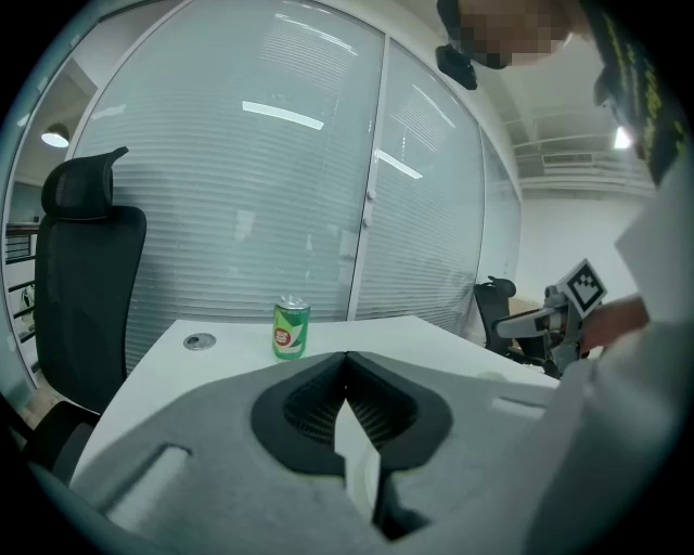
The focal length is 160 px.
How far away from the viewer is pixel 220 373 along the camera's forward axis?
0.647 ft

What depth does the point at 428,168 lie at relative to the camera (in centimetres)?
64.9

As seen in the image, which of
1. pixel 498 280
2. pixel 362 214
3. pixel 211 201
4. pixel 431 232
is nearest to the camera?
pixel 211 201

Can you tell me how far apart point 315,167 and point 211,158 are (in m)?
0.294

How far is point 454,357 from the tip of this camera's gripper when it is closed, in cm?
39.2

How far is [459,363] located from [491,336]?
0.942 metres

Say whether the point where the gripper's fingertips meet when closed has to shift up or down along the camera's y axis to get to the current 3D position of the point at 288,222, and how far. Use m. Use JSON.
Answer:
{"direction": "up", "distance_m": 0.205}

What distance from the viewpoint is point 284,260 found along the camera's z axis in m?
0.453

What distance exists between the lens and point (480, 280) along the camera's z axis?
1139 millimetres

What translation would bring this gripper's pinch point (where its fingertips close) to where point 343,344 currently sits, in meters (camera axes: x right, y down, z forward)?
(-0.017, 0.110, 0.263)

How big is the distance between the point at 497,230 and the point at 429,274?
1.250 m

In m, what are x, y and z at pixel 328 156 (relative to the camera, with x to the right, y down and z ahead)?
(-0.060, -0.376, 0.446)

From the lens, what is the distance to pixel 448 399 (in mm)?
46

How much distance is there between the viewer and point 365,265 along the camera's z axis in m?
0.572

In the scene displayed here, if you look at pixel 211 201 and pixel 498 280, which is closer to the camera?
pixel 211 201

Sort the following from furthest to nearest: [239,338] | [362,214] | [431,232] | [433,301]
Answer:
[433,301] > [431,232] > [362,214] > [239,338]

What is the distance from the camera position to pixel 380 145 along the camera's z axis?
0.510 metres

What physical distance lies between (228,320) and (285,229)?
312mm

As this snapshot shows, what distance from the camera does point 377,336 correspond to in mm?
437

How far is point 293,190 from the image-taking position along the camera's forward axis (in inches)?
16.68

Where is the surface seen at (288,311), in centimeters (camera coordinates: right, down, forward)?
(-9.7, 6.0, 26.0)

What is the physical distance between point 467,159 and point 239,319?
4.987 ft

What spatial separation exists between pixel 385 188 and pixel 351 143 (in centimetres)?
19.8

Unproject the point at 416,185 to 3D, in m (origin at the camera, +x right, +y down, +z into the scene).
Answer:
(0.303, -0.392, 0.627)

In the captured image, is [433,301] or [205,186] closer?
[205,186]

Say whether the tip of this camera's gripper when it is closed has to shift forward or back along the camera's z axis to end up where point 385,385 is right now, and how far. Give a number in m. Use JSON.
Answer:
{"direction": "back", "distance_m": 0.045}

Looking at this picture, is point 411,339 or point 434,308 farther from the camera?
point 434,308
